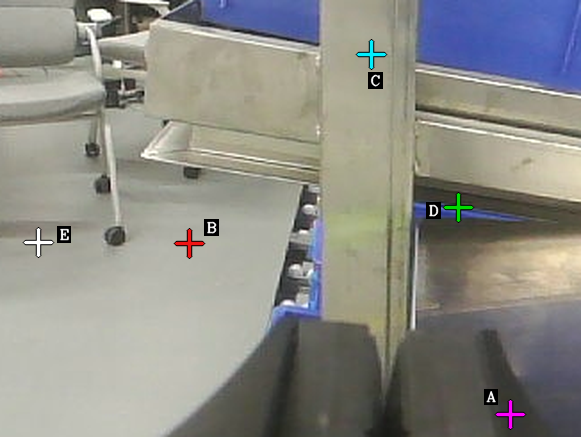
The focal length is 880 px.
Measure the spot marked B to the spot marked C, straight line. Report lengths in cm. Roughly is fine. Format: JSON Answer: {"value_cm": 208}
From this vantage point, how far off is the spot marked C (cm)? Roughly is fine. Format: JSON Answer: {"value_cm": 55}
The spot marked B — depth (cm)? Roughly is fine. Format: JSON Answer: {"value_cm": 259}
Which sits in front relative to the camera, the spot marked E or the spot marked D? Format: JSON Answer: {"value": "spot marked D"}
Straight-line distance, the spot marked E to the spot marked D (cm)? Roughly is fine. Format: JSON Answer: {"value_cm": 219}
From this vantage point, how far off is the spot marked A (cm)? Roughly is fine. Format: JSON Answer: {"value_cm": 9}
